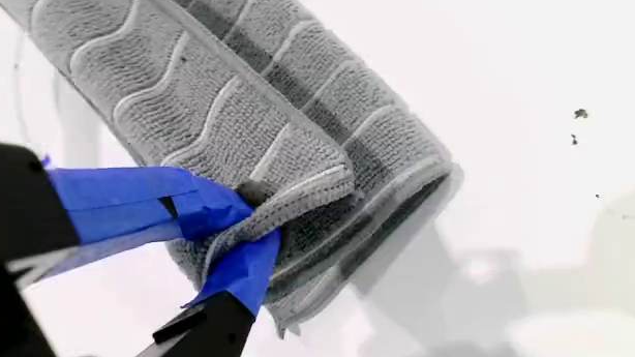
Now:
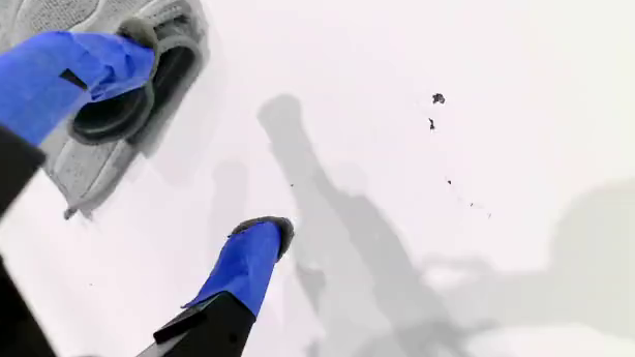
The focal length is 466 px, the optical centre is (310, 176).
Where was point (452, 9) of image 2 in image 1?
[588, 26]
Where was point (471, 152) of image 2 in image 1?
[618, 164]
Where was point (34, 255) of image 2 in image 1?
[129, 293]
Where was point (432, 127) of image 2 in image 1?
[575, 143]
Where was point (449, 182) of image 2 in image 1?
[597, 196]
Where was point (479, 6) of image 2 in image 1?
[618, 21]
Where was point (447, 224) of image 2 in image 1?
[595, 237]
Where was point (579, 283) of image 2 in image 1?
out of view
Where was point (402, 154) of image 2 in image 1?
[540, 171]
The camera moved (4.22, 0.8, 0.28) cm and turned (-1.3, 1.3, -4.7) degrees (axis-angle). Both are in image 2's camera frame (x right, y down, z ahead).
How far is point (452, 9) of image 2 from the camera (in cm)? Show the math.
Same point in image 1: (588, 26)
Lens distortion: small
With the camera's turn undone = (588, 26) rotated by (1.3, -1.3, 4.7) degrees = (587, 39)
Disparity in x = 587 - 452 = 135 px
Pixels from centre = 587 - 310 = 277 px
Depth = (focal length * move right - pixels from centre * move ahead) / disparity = (466 * 4.22 - 277 * 0.28) / 135 = (1966.52 - 77.56) / 135 = 1888.96 / 135 = 14.0 cm
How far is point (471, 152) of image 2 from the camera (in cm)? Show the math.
Same point in image 1: (618, 164)
Lens distortion: small
With the camera's turn undone = (618, 164) rotated by (1.3, -1.3, 4.7) degrees = (603, 178)
Disparity in x = 603 - 471 = 132 px
Pixels from centre = 603 - 310 = 293 px
Depth = (focal length * move right - pixels from centre * move ahead) / disparity = (466 * 4.22 - 293 * 0.28) / 132 = (1966.52 - 82.04) / 132 = 1884.48 / 132 = 14.3 cm
